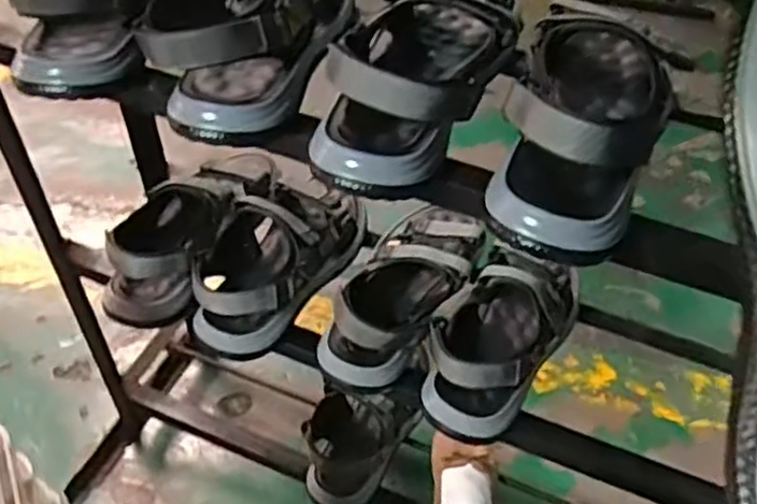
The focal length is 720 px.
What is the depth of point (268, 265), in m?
0.754
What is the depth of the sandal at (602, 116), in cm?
51.1
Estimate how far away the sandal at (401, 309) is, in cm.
77.2
